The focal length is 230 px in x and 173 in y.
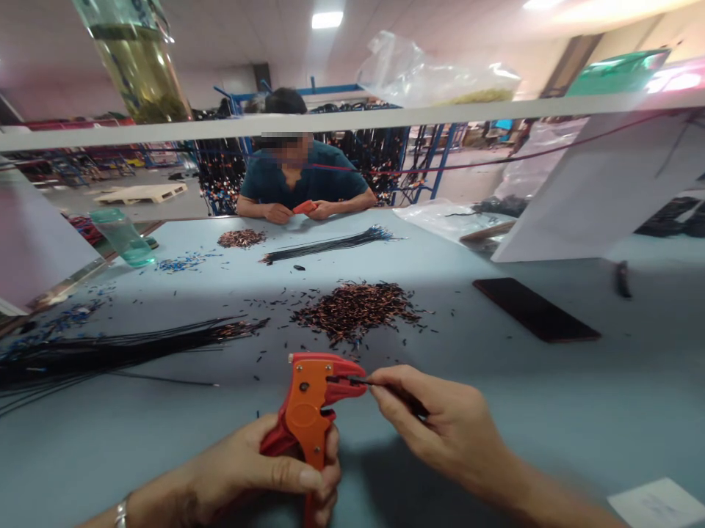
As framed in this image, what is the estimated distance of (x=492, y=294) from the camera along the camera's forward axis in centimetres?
48.8

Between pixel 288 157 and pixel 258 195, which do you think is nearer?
pixel 288 157

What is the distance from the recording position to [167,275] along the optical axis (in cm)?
46.6

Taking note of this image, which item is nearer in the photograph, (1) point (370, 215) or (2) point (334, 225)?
(2) point (334, 225)

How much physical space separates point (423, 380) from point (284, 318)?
250 mm

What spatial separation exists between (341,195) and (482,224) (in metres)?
0.47

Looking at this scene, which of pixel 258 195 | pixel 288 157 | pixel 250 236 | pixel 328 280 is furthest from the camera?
pixel 258 195

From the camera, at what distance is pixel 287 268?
522 millimetres

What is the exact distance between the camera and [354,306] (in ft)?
1.37

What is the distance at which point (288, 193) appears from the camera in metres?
0.87

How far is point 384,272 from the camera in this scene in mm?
533

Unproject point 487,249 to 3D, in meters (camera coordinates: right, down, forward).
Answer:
(0.302, -0.043, 0.622)

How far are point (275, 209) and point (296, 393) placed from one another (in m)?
0.64

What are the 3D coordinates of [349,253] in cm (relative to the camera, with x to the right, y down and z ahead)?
(-1.3, -3.7, 60.6)

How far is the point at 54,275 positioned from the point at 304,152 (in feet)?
2.66

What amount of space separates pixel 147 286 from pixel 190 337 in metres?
0.24

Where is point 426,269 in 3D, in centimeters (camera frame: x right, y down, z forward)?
(15.5, 1.5, 55.9)

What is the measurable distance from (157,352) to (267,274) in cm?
27.4

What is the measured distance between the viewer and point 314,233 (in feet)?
2.32

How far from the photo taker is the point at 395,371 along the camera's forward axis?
211 millimetres

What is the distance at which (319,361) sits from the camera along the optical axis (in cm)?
20.5

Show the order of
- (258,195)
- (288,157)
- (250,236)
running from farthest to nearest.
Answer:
(258,195) > (288,157) > (250,236)
